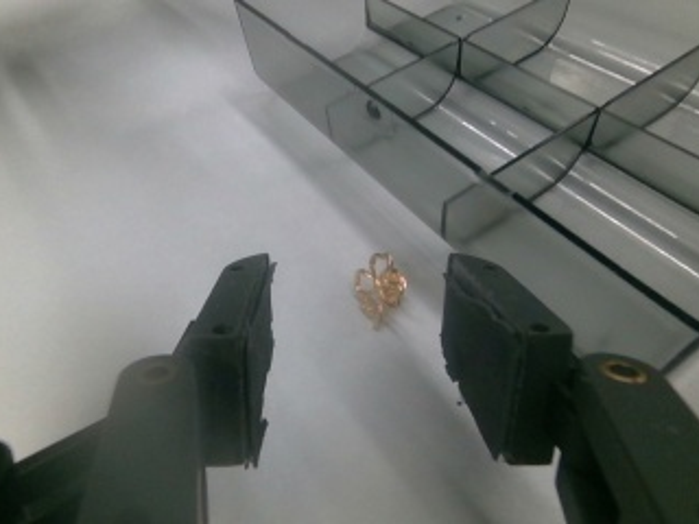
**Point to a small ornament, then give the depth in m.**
381,287, 0.141m

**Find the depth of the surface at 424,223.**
About 0.148m from the camera.

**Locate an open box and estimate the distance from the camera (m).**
553,164, 0.150m

